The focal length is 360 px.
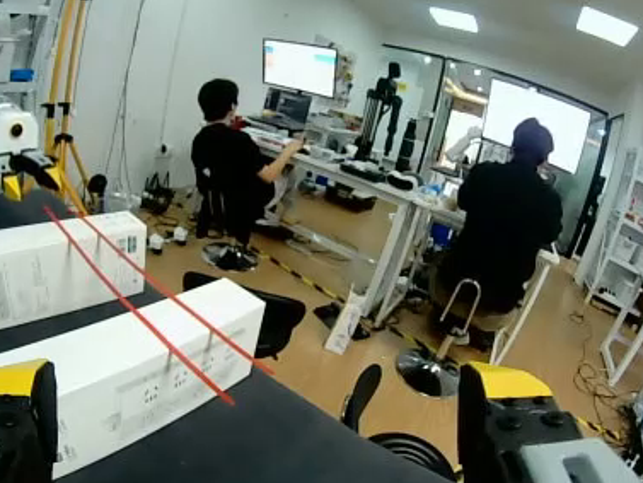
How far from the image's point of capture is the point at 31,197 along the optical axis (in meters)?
0.629

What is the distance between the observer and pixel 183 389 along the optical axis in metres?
0.302

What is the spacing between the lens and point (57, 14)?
4.922ft

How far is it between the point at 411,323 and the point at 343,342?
64.2 cm

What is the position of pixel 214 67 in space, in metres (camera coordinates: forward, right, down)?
(2.886, -0.937, -1.582)

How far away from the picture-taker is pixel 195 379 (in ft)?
1.021

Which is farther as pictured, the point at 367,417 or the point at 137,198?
the point at 137,198

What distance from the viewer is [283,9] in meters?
3.273

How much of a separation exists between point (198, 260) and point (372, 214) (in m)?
2.444

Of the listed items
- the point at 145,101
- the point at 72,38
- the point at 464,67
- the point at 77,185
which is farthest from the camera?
the point at 464,67

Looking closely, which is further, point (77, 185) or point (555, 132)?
point (77, 185)

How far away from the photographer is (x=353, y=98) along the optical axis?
5328 millimetres

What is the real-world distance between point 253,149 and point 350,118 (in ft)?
12.044

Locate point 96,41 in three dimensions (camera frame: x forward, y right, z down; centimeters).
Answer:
(183.7, -150.8, -138.0)

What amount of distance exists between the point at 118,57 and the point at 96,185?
1038 millimetres

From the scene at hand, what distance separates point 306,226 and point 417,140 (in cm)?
328.3

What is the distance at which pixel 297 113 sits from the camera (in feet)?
8.040

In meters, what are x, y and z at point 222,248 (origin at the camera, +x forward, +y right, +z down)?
(2.304, -0.647, 0.049)

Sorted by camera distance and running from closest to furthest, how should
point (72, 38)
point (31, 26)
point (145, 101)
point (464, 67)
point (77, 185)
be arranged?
point (31, 26)
point (72, 38)
point (77, 185)
point (145, 101)
point (464, 67)

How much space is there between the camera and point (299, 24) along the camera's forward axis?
3.586 metres

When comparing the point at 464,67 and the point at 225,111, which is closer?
the point at 225,111

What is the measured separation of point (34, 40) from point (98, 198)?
113.1 centimetres

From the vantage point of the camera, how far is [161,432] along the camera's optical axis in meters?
0.290
